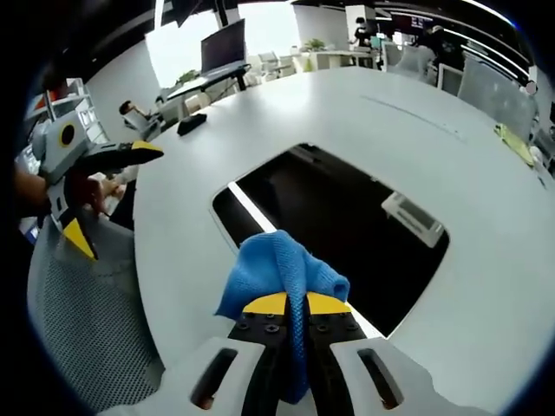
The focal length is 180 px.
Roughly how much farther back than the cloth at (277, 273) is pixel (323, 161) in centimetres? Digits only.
10.0
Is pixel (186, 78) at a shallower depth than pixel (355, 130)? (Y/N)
N.
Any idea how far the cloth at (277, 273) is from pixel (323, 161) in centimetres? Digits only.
15.4
